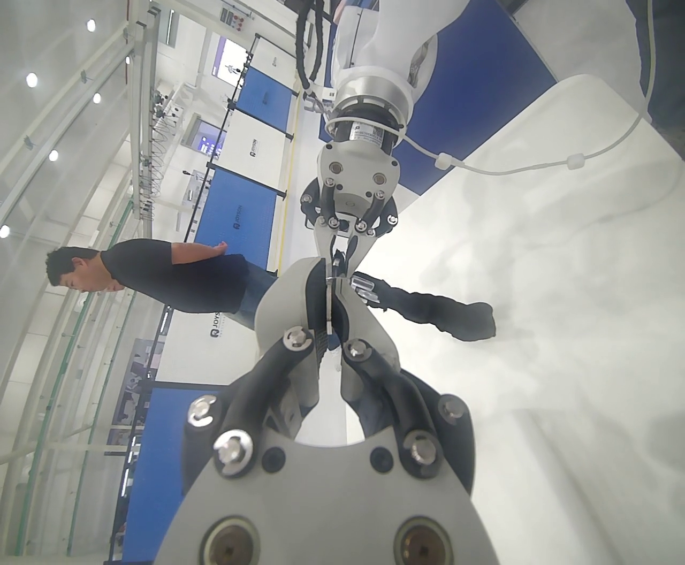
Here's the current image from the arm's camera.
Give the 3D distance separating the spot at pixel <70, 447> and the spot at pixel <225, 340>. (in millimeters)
3535 millimeters
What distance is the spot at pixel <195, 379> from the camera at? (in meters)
2.587 meters
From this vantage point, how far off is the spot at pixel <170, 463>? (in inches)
87.4 inches
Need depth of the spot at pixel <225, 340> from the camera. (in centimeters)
287.8 centimeters
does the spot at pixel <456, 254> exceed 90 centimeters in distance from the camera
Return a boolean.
False
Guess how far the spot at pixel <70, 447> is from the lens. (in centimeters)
361.2 centimeters
